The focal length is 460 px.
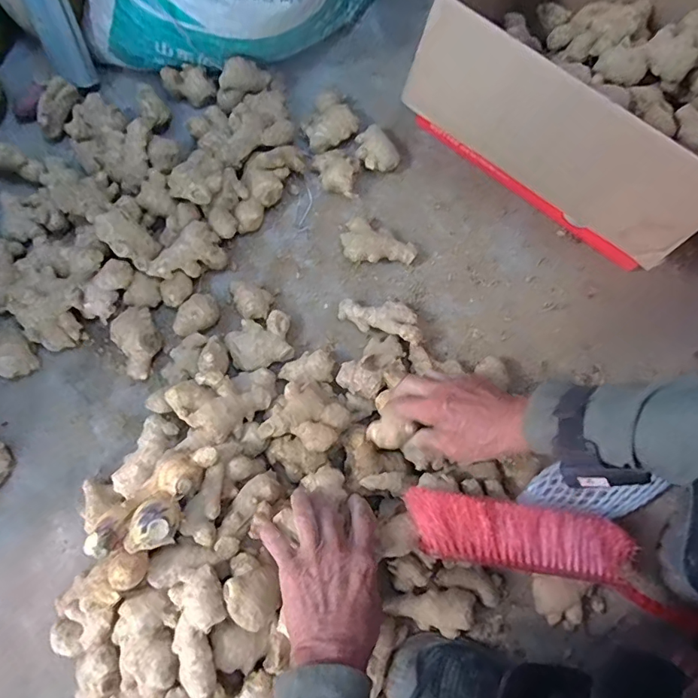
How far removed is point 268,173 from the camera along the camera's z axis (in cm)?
66.1

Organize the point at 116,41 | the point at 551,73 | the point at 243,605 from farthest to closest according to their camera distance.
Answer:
the point at 116,41
the point at 551,73
the point at 243,605

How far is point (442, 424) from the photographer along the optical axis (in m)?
0.453

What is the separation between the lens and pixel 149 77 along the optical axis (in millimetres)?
732

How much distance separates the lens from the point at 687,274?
0.647 m

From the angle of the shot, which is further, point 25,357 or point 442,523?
point 25,357

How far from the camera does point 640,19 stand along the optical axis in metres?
0.598

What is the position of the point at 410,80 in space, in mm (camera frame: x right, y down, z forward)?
(79, -344, 595)

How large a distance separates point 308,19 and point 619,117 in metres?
0.425

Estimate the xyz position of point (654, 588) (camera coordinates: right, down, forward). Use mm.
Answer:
(368, 288, 559)

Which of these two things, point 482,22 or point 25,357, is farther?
point 25,357

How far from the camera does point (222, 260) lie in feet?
2.095

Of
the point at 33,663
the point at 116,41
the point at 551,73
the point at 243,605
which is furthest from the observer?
the point at 116,41

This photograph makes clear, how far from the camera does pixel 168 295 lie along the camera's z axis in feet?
2.039

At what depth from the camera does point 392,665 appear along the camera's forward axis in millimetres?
517

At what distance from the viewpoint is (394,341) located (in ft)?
2.034

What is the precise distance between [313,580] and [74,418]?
0.408 m

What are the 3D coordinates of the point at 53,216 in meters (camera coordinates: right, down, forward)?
(-0.417, -0.187, 0.654)

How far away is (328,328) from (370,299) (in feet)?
0.244

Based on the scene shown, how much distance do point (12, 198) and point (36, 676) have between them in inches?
24.86

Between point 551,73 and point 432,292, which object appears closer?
point 551,73

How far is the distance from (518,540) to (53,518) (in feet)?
1.826

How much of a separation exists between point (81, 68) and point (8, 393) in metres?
0.506
